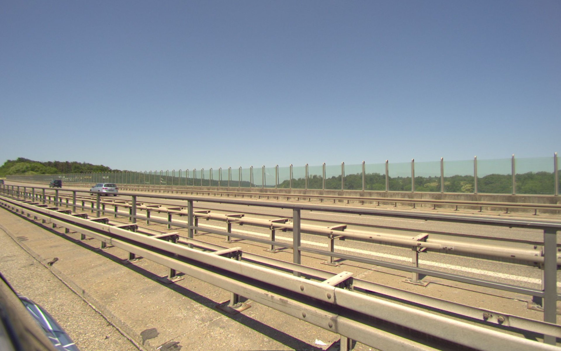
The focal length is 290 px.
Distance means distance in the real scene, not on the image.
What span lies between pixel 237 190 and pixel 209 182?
19.5 ft

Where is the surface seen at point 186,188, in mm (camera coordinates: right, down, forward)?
(-13391, 1969, 43385)

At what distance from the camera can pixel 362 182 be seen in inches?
978

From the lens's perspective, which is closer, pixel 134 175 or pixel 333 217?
pixel 333 217

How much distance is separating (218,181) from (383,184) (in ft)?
70.7

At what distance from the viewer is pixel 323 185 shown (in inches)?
1083

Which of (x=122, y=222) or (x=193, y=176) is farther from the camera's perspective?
(x=193, y=176)

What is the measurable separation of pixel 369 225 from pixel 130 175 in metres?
55.3

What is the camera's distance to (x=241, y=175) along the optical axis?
35.6 m

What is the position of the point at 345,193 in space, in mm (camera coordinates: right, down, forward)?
(6123, 1654, 25801)

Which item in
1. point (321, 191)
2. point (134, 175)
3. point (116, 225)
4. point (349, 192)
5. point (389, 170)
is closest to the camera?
point (116, 225)

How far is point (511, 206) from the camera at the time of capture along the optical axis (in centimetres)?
1735

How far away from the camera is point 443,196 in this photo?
20.7 m

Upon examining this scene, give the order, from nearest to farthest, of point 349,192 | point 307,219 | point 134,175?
1. point 307,219
2. point 349,192
3. point 134,175

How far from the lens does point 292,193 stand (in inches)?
1171

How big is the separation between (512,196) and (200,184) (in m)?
33.8

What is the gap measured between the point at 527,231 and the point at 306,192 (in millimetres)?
19202

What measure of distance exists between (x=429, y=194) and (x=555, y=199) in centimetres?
664

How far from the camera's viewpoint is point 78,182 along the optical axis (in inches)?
3119

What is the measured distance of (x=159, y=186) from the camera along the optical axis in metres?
48.8

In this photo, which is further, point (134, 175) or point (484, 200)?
point (134, 175)

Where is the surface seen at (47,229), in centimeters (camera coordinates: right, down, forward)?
(-666, 155, 850)

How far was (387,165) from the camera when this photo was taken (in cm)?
2364
